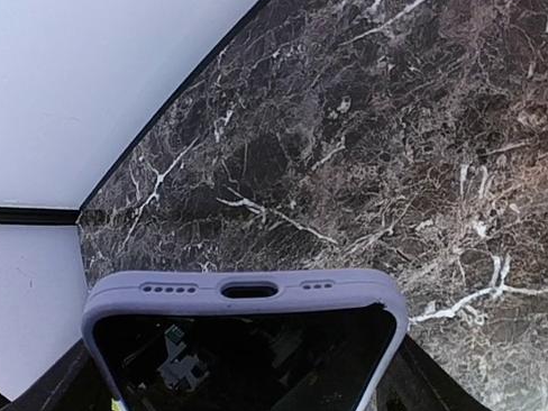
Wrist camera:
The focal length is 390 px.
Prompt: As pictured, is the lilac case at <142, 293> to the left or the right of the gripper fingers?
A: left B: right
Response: A: left

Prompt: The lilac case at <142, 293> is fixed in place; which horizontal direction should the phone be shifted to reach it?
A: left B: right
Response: A: left

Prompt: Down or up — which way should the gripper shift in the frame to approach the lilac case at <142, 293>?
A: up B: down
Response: A: up

